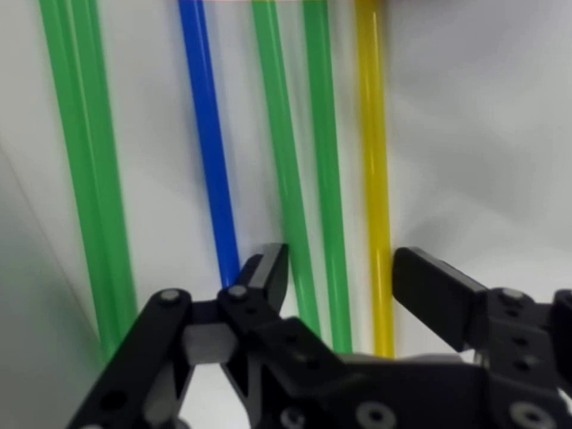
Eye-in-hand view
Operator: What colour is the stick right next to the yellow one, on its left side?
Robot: Green
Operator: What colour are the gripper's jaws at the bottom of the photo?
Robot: The gripper's jaws are black.
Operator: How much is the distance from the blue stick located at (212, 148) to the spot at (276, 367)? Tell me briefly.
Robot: That's roughly 8.8 cm.
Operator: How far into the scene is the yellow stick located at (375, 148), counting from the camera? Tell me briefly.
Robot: Looks like 15.0 cm.
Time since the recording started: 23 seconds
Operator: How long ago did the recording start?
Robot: The recording started 23 seconds ago.
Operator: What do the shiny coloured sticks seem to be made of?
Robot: Smooth, shiny plastic
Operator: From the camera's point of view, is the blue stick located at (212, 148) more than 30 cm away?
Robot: Nope.
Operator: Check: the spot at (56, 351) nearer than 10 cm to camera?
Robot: Nope.
